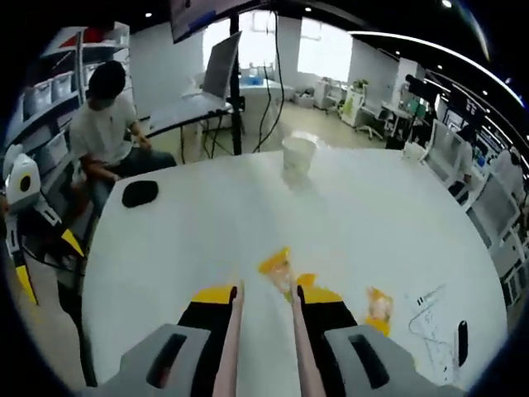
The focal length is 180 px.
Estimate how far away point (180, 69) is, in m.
2.591
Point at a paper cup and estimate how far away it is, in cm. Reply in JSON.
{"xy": [298, 149], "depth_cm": 33.7}
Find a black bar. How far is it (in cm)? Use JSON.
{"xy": [237, 123], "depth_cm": 65.1}
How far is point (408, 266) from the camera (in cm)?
24.0
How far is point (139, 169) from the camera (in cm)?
81.1
